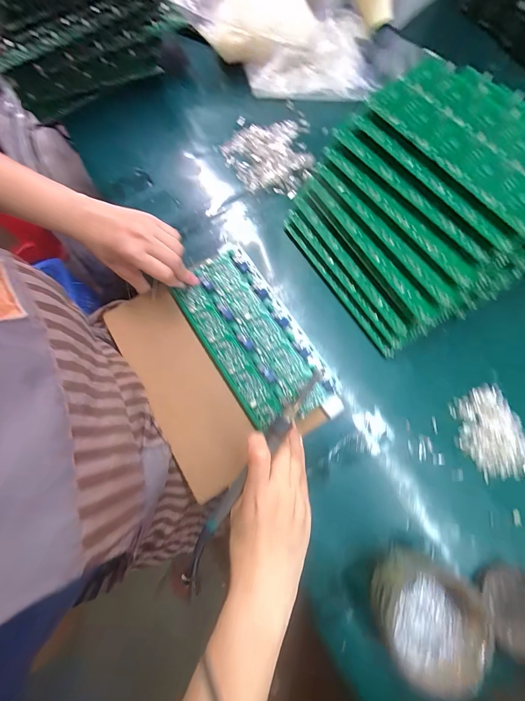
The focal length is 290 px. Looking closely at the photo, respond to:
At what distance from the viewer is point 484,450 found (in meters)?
0.314

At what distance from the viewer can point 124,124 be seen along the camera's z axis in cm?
47.5

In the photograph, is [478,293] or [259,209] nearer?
[478,293]

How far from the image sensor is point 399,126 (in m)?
0.324

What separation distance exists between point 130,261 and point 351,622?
1.406 ft

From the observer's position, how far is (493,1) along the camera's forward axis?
48.9cm

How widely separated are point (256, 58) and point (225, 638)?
0.722m

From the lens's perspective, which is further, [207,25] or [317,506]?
[207,25]

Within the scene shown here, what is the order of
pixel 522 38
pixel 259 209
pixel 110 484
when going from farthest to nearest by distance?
pixel 522 38 > pixel 259 209 > pixel 110 484

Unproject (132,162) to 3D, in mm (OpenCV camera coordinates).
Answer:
(-202, -293, 449)

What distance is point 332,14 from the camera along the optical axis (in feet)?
1.711

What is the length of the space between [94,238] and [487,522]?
517mm

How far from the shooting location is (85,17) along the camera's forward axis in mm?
396

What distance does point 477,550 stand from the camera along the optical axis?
0.948ft

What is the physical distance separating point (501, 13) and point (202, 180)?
59.0 centimetres

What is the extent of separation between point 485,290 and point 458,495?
229 millimetres

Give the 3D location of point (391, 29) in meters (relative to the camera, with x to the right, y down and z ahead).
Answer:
(0.228, -0.565, 0.509)

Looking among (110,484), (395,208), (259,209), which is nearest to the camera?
(110,484)

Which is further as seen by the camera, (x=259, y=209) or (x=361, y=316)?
(x=259, y=209)

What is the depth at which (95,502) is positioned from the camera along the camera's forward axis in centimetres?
18.8

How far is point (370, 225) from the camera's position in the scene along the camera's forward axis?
34.0 centimetres

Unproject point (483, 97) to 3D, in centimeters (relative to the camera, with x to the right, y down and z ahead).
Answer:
(24.5, -28.0, 32.0)

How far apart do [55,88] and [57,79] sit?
1.4cm
